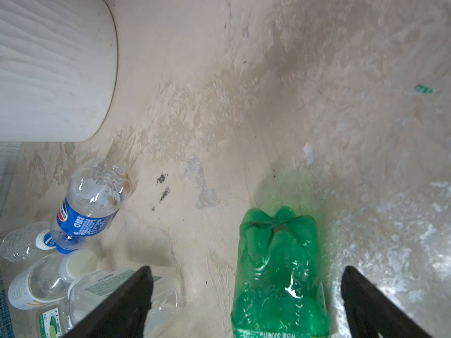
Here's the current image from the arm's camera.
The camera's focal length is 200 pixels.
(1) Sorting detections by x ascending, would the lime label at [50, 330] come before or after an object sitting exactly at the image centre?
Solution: before
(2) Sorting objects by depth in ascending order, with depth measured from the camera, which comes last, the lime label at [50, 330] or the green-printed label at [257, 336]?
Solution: the lime label
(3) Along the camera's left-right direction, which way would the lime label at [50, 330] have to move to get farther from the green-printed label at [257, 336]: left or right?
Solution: left
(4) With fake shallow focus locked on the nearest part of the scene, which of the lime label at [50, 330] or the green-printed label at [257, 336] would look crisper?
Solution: the green-printed label
